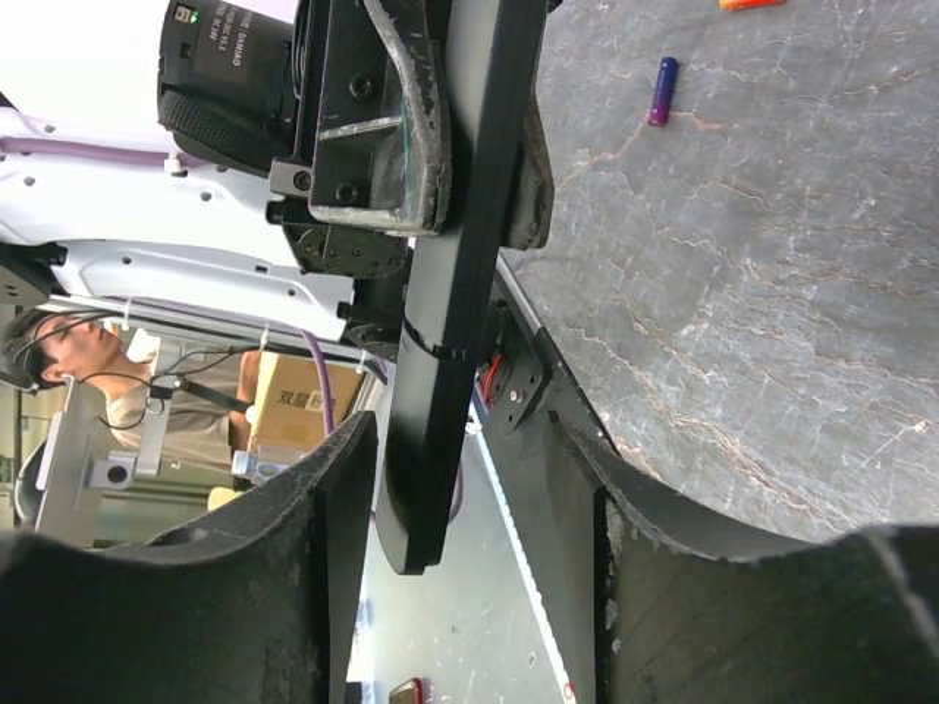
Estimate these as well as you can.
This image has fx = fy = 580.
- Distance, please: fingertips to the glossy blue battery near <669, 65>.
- 32.6 cm.
